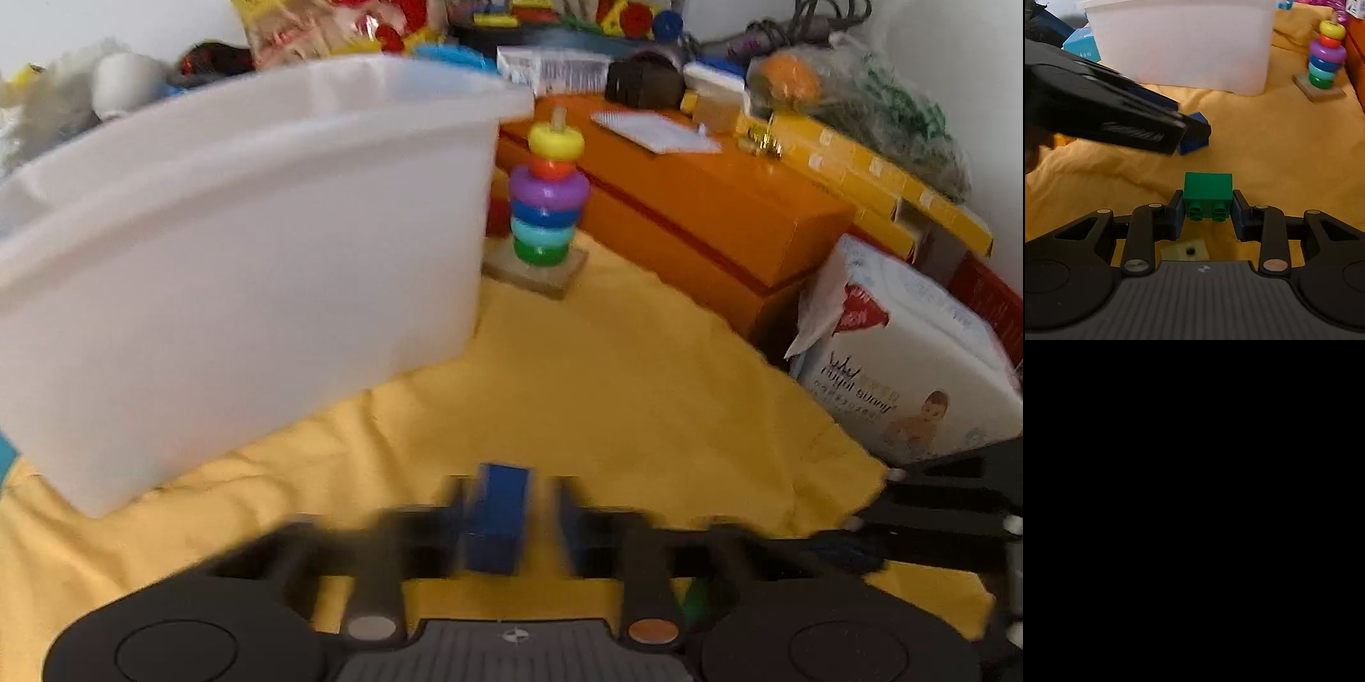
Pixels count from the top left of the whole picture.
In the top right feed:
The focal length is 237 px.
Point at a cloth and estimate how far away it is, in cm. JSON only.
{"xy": [1274, 149], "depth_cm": 22.2}
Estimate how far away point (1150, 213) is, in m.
0.092
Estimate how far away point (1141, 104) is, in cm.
13.6
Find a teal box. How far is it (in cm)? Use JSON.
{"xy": [1082, 45], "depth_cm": 35.9}
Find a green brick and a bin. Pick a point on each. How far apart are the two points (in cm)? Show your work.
Green brick: pixel (1208, 192), depth ~ 12.8 cm
Bin: pixel (1185, 35), depth ~ 25.2 cm
Offset in the image plane ~ 15.1 cm
Depth offset = 25.2 - 12.8 = 12.4 cm
Straight-line distance = sqrt(offset in the image plane**2 + depth offset**2) = sqrt(15.1**2 + 12.4**2) = 19.5 cm
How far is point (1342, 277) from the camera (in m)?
0.045
